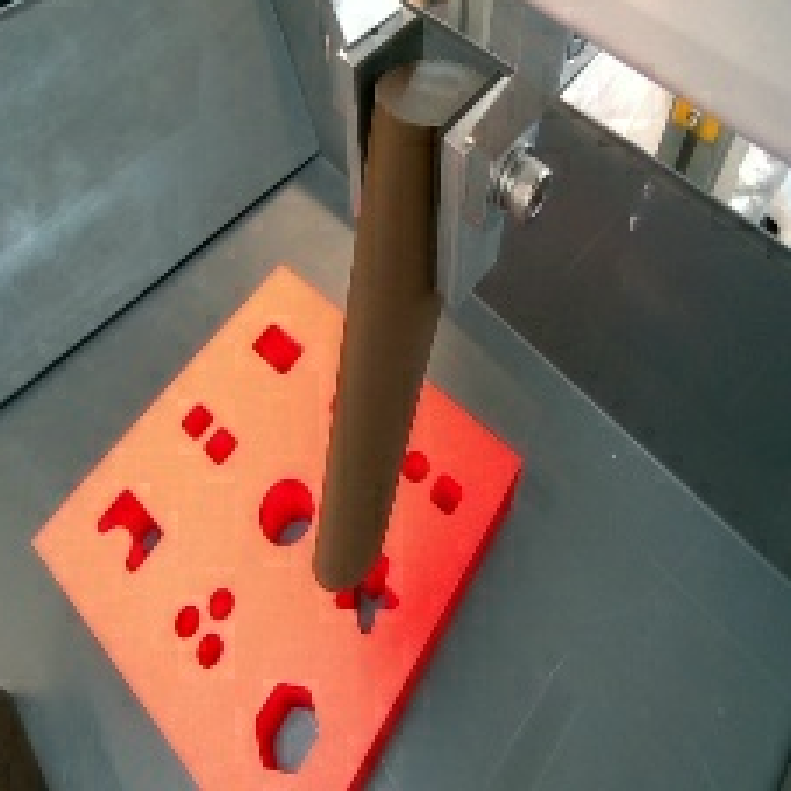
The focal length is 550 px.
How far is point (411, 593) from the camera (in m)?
0.325
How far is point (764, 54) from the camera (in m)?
0.061
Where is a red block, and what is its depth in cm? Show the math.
Location: (197, 582)
Edges: (130, 430), (417, 669)
Apparent size = sqrt((417 - 130)**2 + (669 - 430)**2) = 373 px
True size ~ 22.9 cm
Depth = focal length * true size / apparent size = 550 * 22.9 / 373 = 33.8 cm
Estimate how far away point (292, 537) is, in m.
0.380
